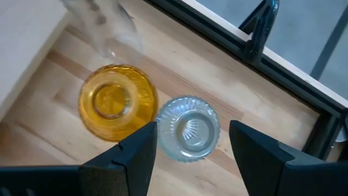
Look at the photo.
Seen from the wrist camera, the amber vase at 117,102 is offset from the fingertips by 6 cm left.
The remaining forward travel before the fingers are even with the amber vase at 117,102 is 4 cm.
